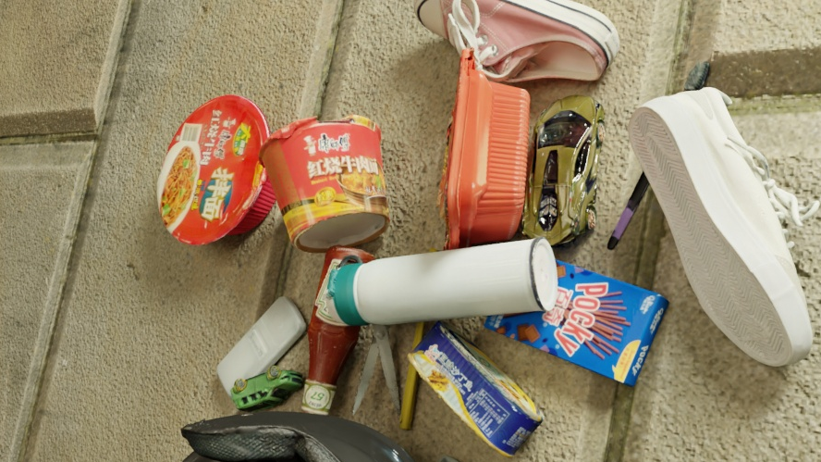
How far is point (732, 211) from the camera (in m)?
0.65
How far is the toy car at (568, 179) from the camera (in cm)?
81.5
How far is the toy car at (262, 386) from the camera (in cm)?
97.0
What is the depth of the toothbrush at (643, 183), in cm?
77.6
